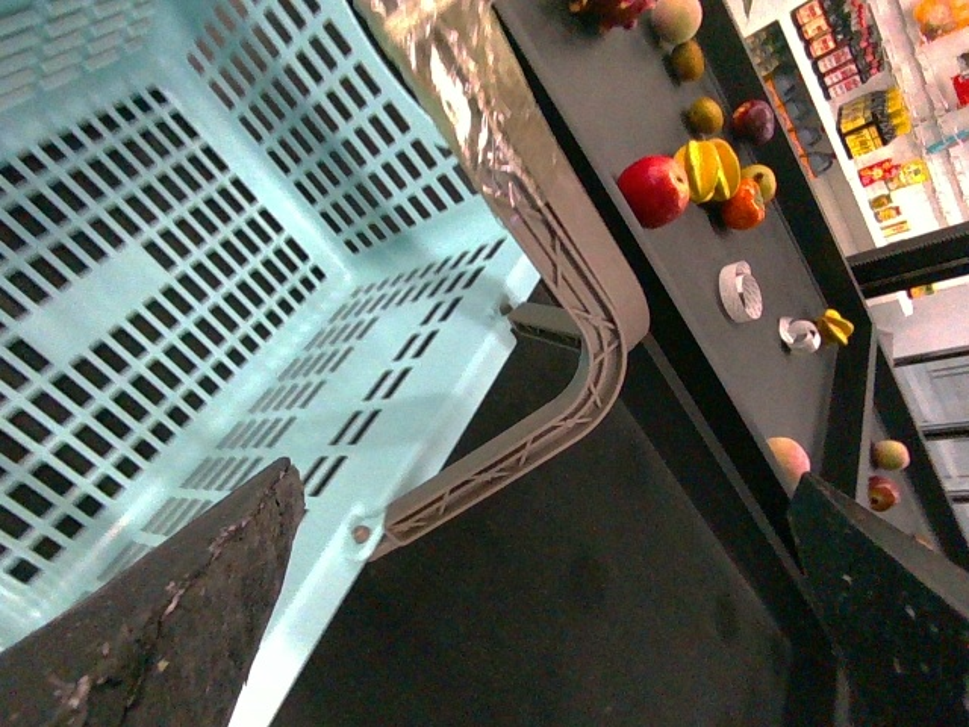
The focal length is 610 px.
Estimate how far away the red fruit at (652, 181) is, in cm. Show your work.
True size ≈ 9.3 cm
Edge pixels: (640, 159), (674, 218)
Size in pixels = √((674 - 640)² + (218 - 159)²) = 68 px
Depth = focal length · true size / size in pixels = 610 · 9.3 / 68 = 83.4 cm
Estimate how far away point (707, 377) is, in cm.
77.6
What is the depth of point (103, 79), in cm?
37.0
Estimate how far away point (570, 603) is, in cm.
60.1
